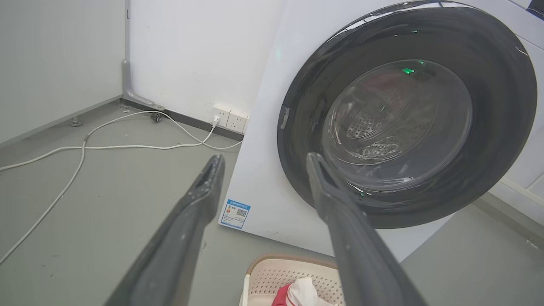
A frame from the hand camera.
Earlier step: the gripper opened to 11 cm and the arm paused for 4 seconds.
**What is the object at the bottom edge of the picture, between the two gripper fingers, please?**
It is a basket with some cloth in it.

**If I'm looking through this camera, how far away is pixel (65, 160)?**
Around 28.9 in.

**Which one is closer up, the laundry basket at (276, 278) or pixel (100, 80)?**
The laundry basket at (276, 278).

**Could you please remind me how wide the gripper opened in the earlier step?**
11 cm

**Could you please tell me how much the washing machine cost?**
Can't tell from the photo.

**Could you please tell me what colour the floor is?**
The floor is grey.

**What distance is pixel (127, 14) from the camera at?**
Around 36.3 in.

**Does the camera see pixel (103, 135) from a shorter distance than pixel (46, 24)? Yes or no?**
No.

